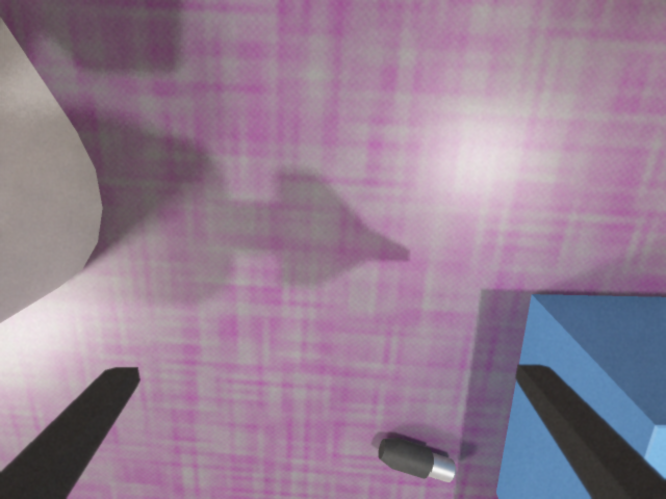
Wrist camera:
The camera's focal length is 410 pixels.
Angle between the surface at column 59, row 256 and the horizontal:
89 deg
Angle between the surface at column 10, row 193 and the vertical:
0 deg
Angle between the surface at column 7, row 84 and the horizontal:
90 deg
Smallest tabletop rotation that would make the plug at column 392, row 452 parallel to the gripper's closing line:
19 deg
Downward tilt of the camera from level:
70 deg
